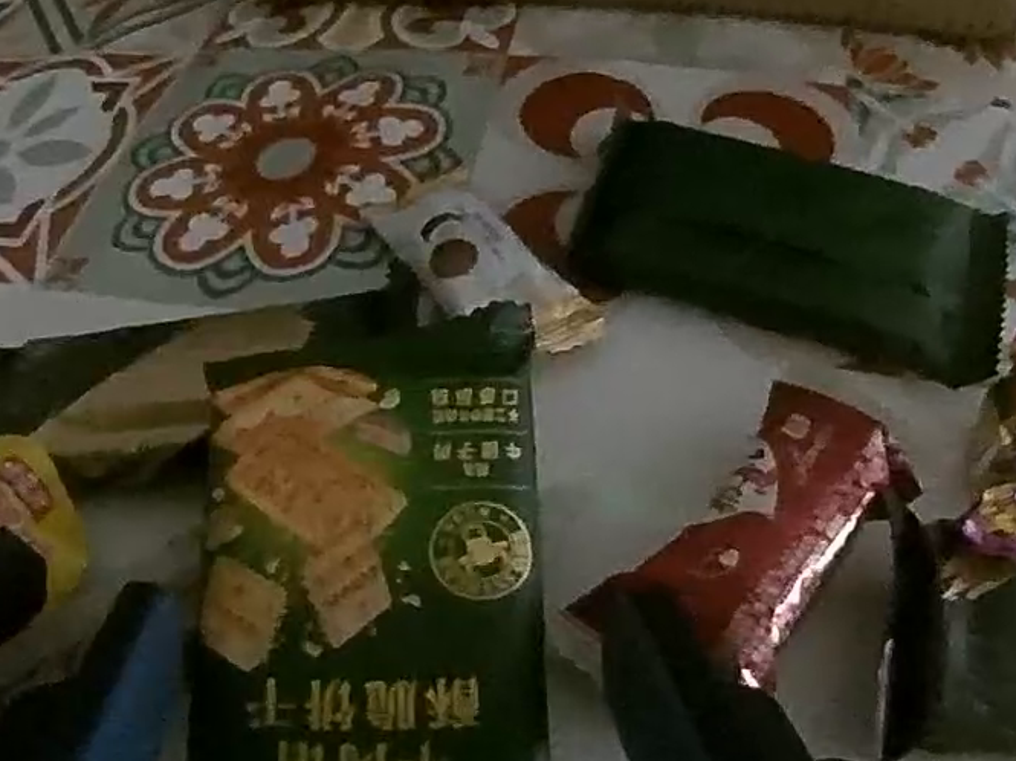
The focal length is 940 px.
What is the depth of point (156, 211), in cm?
21.5
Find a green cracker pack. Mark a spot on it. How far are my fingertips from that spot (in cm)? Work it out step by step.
Where the fingertips would meet: at (398, 605), depth ≈ 12.9 cm
Green cracker pack: at (370, 641), depth ≈ 11.7 cm
Forward = object depth − fingertip depth = 11.7 − 12.9 = -1.2 cm
Right of the fingertips ≈ -0.4 cm
Down from the fingertips ≈ 0.1 cm
Straight-line distance = √(forward² + right² + down²) = √((-1.2)² + (-0.4)² + 0.1²) = 1.3 cm
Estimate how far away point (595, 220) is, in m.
0.18
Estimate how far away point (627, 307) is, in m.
0.18
